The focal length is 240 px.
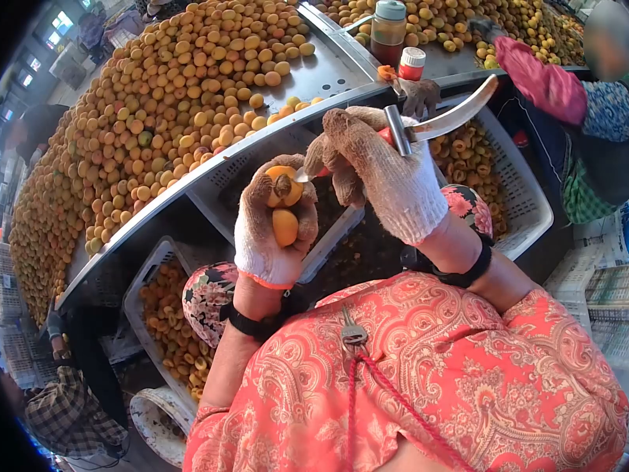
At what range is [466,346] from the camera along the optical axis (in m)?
0.15

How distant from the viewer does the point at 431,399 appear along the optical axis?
0.437 feet

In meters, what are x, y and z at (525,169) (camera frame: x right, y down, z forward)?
(0.679, -0.217, 0.533)

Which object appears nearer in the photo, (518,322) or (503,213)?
(518,322)

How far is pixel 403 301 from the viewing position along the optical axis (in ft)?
0.70

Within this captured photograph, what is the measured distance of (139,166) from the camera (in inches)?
19.51

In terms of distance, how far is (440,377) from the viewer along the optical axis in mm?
136

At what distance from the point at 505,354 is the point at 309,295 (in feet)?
2.35

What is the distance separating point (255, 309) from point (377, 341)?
0.428 ft

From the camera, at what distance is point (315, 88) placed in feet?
1.65

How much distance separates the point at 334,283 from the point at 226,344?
0.58 metres

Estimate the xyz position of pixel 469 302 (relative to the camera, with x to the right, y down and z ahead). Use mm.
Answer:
(146, 65, 189)

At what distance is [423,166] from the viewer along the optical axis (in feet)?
0.50

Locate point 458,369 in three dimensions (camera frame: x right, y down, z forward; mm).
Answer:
(107, 103, 139)

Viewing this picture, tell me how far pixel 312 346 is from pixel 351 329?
4.5 cm

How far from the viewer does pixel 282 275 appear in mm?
251

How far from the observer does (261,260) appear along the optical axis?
233 millimetres

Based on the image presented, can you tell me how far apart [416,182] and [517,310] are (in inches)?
7.65

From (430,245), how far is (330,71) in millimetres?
561
